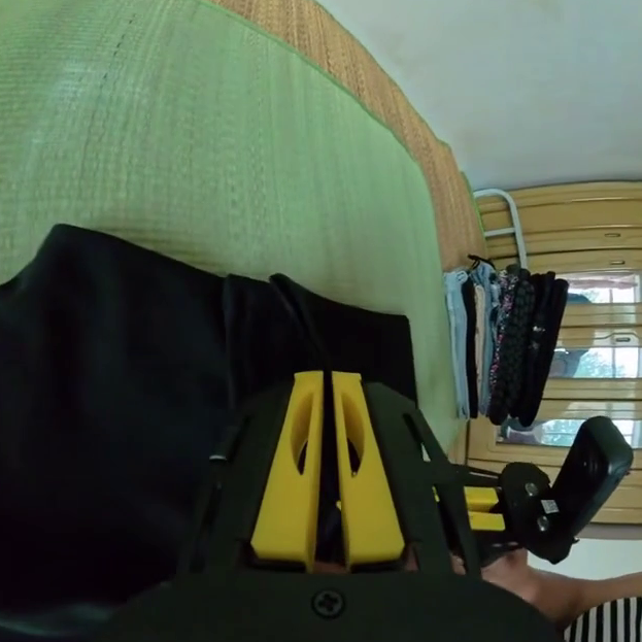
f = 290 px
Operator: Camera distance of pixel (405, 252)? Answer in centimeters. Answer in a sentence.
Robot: That's 57.1 centimeters.
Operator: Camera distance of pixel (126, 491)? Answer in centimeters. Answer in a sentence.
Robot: That's 13.8 centimeters.
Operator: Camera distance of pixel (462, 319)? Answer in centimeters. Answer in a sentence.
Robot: That's 78.9 centimeters.
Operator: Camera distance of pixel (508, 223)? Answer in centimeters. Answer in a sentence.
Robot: That's 151.0 centimeters.
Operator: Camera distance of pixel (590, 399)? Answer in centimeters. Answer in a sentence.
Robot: That's 126.6 centimeters.
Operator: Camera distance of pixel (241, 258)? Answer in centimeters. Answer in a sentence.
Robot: That's 25.5 centimeters.
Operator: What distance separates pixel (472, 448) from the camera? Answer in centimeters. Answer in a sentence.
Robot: I'd say 179.4 centimeters.
